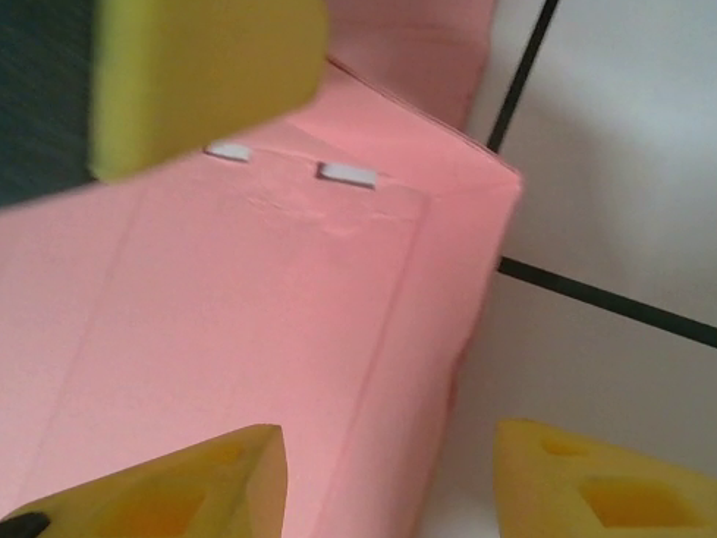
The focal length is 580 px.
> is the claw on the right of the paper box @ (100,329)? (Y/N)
Y.
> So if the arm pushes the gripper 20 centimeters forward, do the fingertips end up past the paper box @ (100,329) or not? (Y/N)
Y.
